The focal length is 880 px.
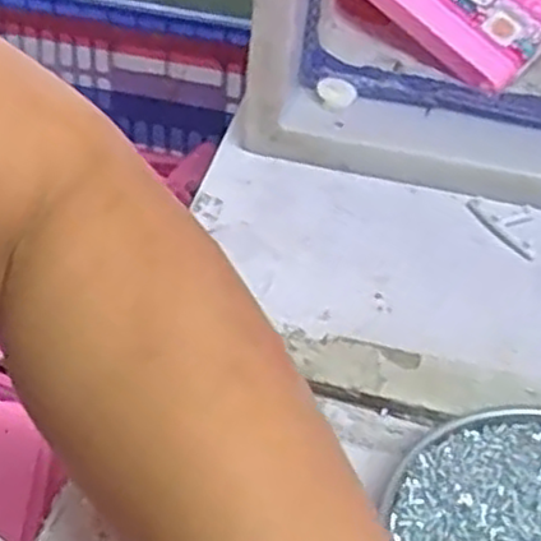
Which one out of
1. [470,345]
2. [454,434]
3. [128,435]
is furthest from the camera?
[470,345]

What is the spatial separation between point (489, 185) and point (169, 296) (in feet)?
0.97

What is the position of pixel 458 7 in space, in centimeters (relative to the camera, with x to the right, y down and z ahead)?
(11.4, -16.2, 55.6)

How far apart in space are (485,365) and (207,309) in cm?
20.6

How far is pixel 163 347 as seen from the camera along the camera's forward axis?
9.34 inches

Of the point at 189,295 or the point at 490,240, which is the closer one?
the point at 189,295

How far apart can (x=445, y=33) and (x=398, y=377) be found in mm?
242

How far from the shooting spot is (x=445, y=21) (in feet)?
1.81

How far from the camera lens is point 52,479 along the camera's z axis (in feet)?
2.48

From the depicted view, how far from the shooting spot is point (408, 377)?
410mm

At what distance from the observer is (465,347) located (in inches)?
16.72

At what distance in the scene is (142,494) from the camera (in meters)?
0.22

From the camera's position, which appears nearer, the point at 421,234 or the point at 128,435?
the point at 128,435

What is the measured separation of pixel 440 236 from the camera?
483 mm

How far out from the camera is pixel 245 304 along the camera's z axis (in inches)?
10.33

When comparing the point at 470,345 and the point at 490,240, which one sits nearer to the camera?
the point at 470,345

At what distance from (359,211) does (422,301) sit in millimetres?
75

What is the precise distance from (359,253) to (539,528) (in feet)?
0.56

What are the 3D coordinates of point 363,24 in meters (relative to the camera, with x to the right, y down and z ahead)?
(0.059, -0.161, 0.587)

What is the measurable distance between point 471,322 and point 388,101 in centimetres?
16.1

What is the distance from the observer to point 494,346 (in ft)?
1.40

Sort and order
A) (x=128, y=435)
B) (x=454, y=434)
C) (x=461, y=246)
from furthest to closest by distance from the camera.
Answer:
(x=461, y=246) → (x=454, y=434) → (x=128, y=435)

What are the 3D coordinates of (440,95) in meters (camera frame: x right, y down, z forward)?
(0.099, -0.104, 0.533)
